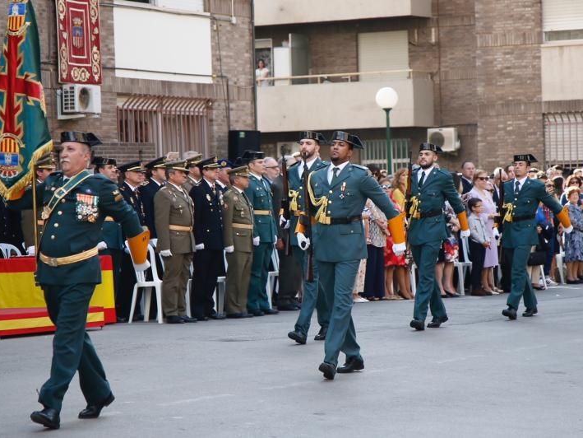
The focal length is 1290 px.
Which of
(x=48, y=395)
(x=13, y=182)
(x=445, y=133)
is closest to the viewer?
(x=48, y=395)

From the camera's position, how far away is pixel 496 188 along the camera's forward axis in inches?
866

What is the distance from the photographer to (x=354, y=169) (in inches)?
461

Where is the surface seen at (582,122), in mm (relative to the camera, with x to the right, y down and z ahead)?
(7672, -2547, 34136)

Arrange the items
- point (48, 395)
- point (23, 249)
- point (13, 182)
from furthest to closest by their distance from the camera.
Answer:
point (23, 249) → point (13, 182) → point (48, 395)

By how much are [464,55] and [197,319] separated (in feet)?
70.2

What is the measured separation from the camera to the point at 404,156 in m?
37.5

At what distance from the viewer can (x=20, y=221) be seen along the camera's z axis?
16606 millimetres

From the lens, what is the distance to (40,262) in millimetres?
9287

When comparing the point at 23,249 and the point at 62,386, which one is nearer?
the point at 62,386

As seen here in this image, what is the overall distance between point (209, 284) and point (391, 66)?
70.3ft

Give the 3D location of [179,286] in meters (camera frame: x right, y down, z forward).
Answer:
(-1.43, 0.85, 16.48)

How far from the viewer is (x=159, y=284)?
1651cm

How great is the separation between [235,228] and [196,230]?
22.7 inches

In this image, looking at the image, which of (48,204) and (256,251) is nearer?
(48,204)

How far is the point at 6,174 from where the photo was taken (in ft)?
47.7

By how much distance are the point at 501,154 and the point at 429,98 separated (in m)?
3.13

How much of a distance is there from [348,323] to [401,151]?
2675cm

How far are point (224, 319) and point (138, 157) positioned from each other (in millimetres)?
5892

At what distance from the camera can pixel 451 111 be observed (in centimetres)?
3674

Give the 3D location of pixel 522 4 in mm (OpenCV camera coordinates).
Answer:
(6135, -5687, 34377)

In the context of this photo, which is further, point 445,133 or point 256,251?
point 445,133

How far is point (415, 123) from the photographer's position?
3611 centimetres
